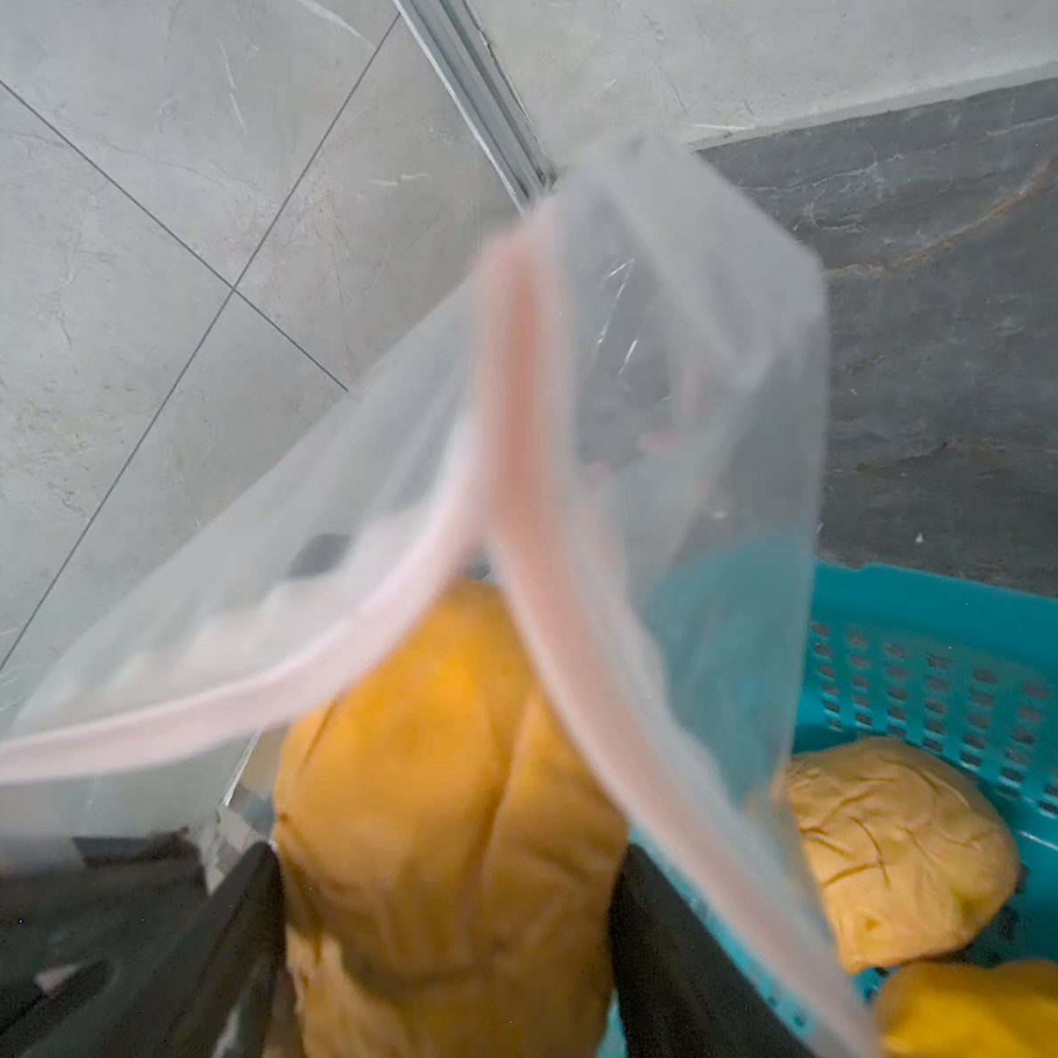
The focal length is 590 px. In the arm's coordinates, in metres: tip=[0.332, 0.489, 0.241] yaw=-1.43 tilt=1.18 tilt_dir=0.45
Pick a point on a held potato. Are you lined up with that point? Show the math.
Held potato: at (445, 732)
Spot straight below the gripper: (456, 868)
Error right in the image ≈ 0.014 m
Error up in the image ≈ 0.012 m
Image right, in the arm's axes = (cos(yaw), sin(yaw)) = (cos(-1.43), sin(-1.43)) = (0.140, -0.990)
Image up, in the arm's axes = (-sin(yaw), cos(yaw)) = (0.990, 0.140)
Move = error right × image right + error up × image up = 0.014 × (0.140, -0.990) + 0.012 × (0.990, 0.140) = (0.014, -0.012) m
New position = tip + move = (0.332, 0.489) + (0.014, -0.012) = (0.346, 0.477) m
Distance to move = √(0.014² + (-0.012)²) = 0.018 m
Lined up (within 0.02 m)? 0.018 < 0.02, so yes
